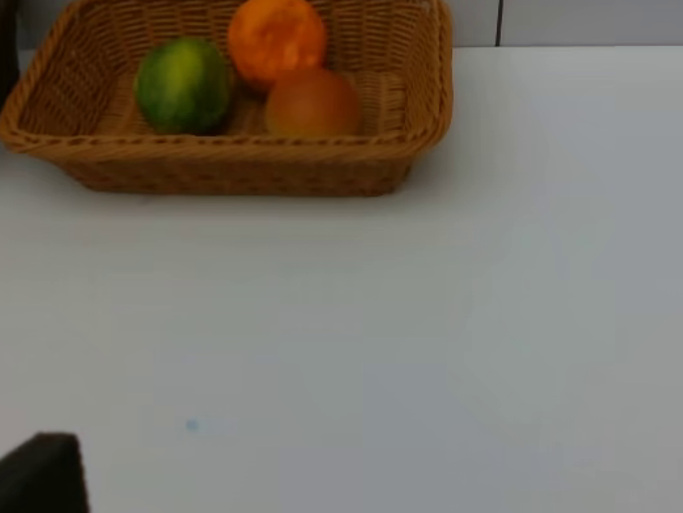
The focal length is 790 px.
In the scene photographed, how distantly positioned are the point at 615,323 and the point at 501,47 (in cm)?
27.6

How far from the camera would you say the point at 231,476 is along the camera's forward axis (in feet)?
1.26

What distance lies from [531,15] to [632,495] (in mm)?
374

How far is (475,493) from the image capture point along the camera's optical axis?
367 millimetres

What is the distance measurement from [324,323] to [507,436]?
0.393 feet

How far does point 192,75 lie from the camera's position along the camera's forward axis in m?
0.51

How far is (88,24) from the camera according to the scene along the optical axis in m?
0.57

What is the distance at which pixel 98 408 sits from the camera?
1.371 ft

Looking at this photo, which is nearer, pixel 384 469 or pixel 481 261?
pixel 384 469

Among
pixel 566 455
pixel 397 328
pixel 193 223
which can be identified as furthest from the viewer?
pixel 193 223

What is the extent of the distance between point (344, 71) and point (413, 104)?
86mm

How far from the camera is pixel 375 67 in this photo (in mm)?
594

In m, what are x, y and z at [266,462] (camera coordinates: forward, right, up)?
(0.388, -0.037, -0.101)

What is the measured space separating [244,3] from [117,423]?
1.015 ft

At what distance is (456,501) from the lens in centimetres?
36.5

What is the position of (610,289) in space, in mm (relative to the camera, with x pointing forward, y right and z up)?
(444, 152, -19)

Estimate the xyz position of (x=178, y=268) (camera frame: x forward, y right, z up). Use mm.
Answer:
(484, -99, -7)

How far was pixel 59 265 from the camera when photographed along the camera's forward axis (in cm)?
49.3

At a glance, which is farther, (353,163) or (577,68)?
(577,68)

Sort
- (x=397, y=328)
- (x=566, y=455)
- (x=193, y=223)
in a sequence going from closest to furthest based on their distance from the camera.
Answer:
(x=566, y=455) → (x=397, y=328) → (x=193, y=223)

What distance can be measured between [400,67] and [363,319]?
0.23m

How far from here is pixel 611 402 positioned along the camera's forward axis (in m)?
0.39

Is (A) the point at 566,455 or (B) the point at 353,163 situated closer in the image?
(A) the point at 566,455
